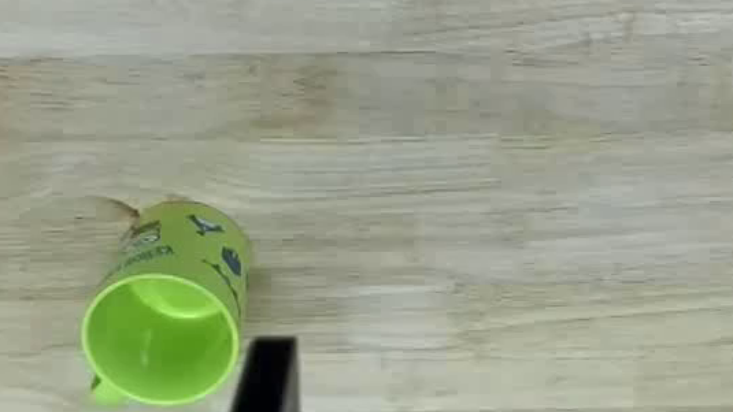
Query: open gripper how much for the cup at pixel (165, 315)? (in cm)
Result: 8.6
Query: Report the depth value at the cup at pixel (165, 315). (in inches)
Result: 24.7
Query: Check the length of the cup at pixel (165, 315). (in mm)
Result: 121
